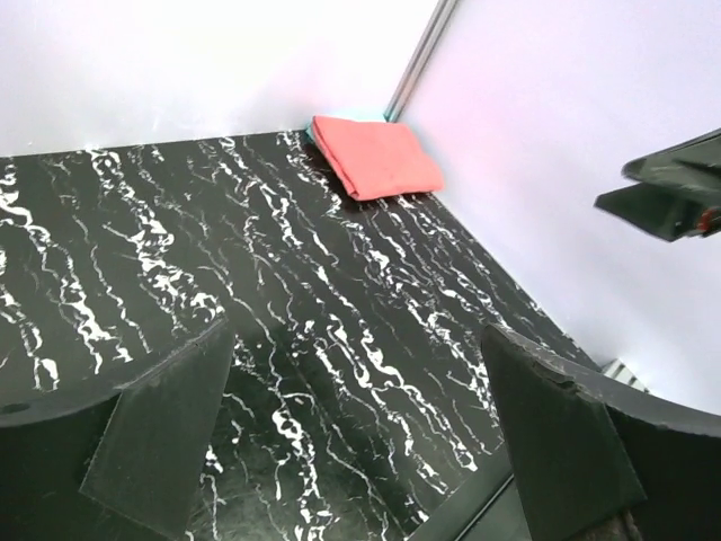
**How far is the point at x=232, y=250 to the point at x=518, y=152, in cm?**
roughly 59.3 cm

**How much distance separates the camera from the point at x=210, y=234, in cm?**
roughly 65.9 cm

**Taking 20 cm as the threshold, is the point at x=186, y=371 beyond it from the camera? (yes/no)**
no

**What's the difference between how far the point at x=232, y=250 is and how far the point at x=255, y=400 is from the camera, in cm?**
roughly 13.0 cm

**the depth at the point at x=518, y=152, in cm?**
roughly 87.9 cm

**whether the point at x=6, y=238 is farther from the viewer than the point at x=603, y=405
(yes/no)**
yes

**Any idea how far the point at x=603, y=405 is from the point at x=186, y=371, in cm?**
roughly 9.4 cm

